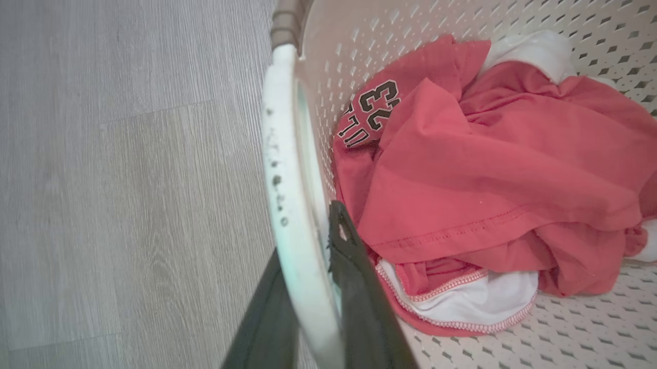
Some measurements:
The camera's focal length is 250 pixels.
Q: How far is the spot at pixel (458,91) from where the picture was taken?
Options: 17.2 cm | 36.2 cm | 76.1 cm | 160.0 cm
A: 17.2 cm
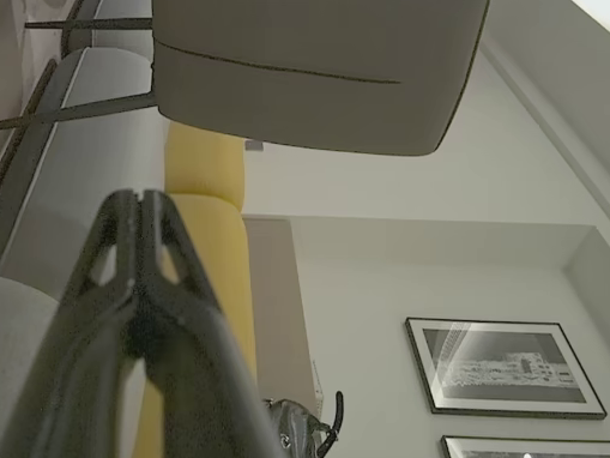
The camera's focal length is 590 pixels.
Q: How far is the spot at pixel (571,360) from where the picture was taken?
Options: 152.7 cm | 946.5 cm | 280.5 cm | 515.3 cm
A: 280.5 cm
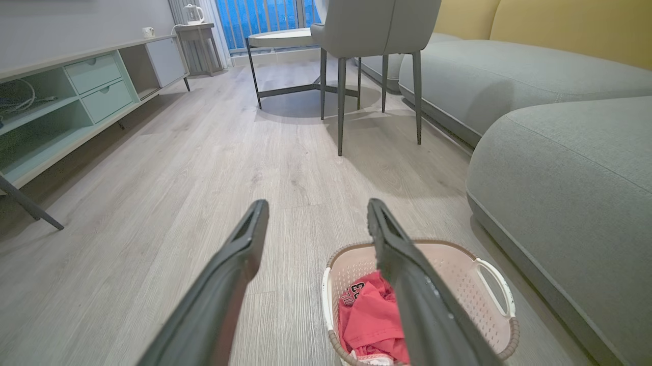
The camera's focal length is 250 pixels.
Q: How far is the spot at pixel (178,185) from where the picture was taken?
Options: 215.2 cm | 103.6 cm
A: 103.6 cm
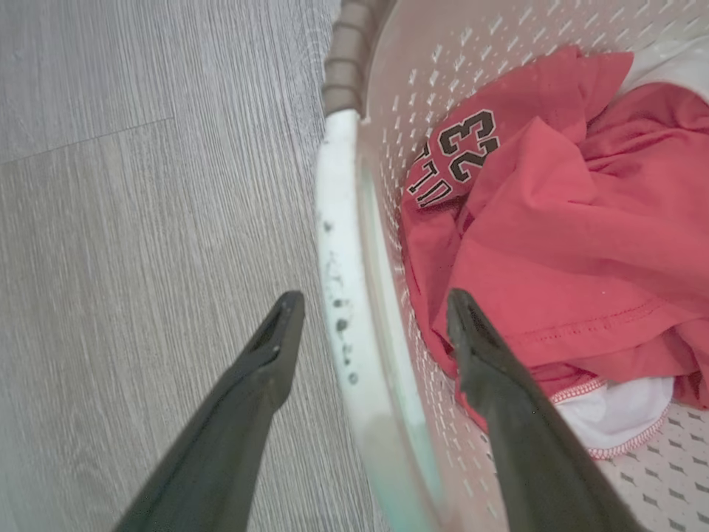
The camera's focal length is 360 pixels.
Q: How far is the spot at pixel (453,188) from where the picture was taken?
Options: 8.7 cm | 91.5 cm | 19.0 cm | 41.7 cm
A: 19.0 cm
